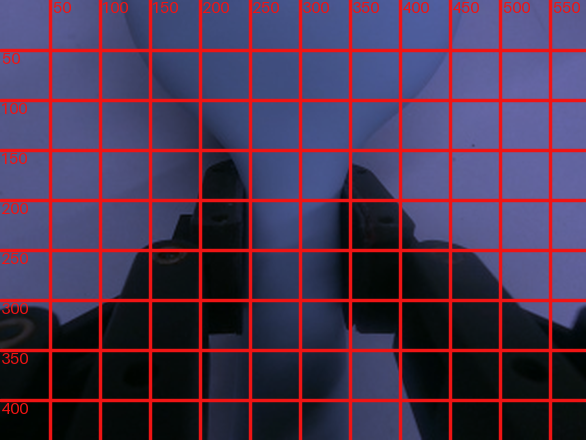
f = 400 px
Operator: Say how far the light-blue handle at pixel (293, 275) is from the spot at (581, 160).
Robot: ~10.1 cm
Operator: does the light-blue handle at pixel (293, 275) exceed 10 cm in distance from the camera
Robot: no
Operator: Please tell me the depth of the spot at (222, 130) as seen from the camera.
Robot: ~8.2 cm
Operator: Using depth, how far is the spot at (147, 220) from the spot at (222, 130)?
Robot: ~4.0 cm
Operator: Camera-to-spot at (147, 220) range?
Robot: ~10.7 cm
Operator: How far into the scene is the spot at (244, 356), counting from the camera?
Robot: ~8.7 cm
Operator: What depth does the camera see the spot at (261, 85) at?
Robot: ~7.6 cm
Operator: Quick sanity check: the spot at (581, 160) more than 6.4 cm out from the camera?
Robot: yes
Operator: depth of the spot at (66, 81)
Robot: ~10.6 cm
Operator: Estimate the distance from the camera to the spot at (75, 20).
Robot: ~10.7 cm
